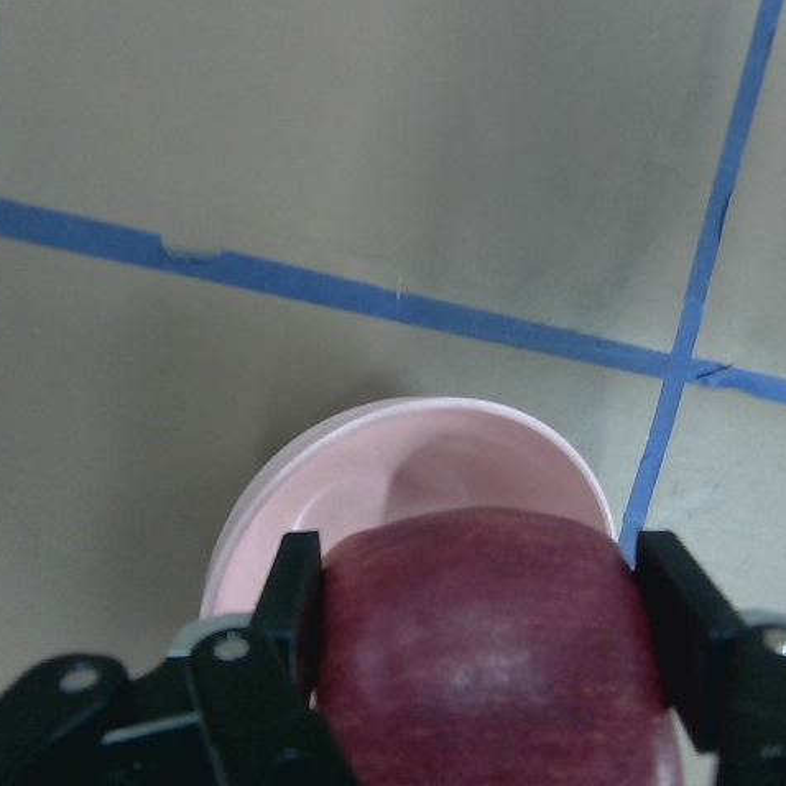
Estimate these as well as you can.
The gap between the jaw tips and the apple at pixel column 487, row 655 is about 3.0 cm.
